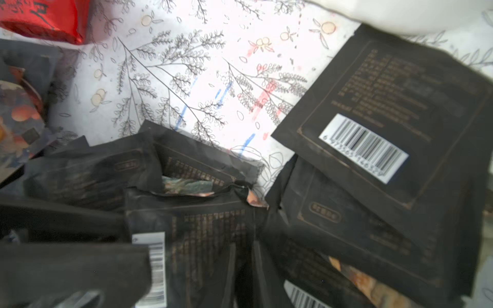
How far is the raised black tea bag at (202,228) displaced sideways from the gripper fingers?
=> 23 millimetres left or so.
